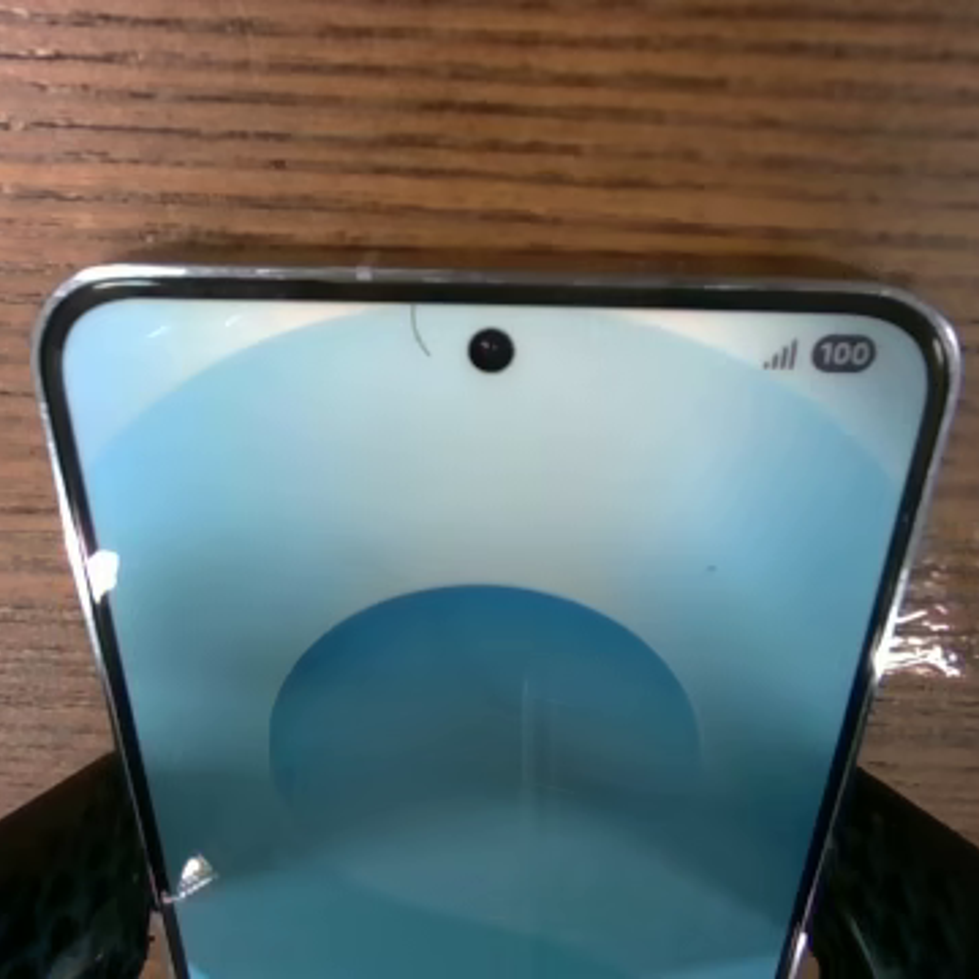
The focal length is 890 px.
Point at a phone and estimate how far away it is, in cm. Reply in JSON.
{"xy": [490, 515], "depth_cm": 6.9}
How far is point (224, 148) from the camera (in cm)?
6.7
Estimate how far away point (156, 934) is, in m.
0.105
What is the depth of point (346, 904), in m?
0.091
